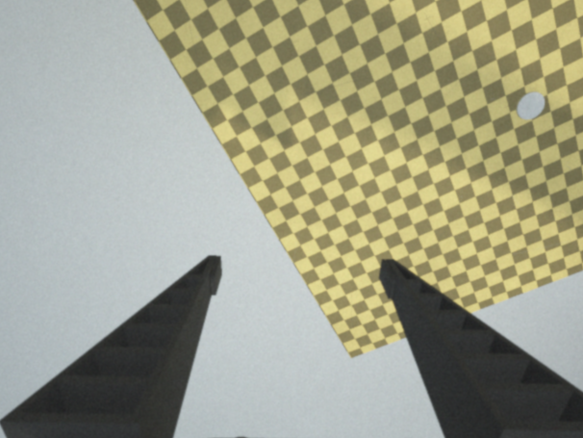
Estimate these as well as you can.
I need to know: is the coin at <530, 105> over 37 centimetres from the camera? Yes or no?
No.
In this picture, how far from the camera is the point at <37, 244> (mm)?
1035
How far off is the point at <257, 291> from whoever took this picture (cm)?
112.0
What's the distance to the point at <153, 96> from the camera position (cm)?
86.3
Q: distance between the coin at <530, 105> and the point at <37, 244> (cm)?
126.0
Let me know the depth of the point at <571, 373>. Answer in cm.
129.5
